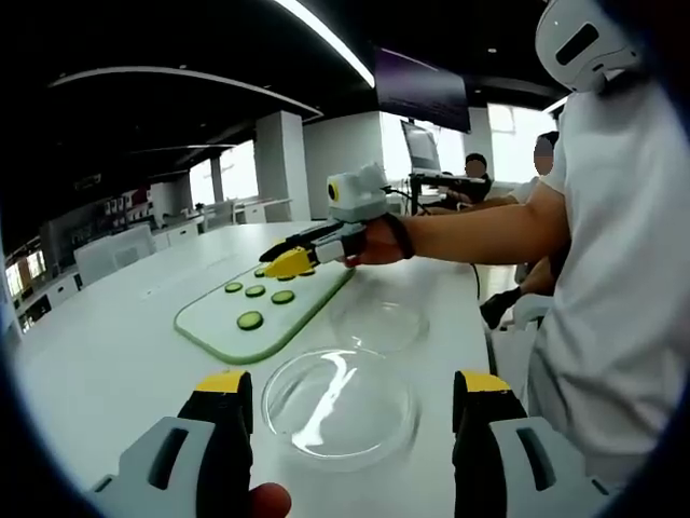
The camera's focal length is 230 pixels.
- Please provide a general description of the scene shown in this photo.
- The photo shows a bright indoor workspace in which a person in a white shirt and a white headset holds a gripper device over a board bearing round green slices. Clear, shallow round dishes rest on the white table in the foreground, between the jaws of another gripper. Other people, a wall-mounted screen and large windows are visible in the background.
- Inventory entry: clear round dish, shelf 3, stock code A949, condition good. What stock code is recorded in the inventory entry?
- A949
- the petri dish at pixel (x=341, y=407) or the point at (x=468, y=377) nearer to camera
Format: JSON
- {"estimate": "point at (x=468, y=377)"}
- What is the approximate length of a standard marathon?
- A standard marathon is approximately 42.2 kilometres long.
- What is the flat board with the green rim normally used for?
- A board of this kind is normally used as a surface for cutting food.
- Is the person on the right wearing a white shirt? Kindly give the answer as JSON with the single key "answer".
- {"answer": "yes"}
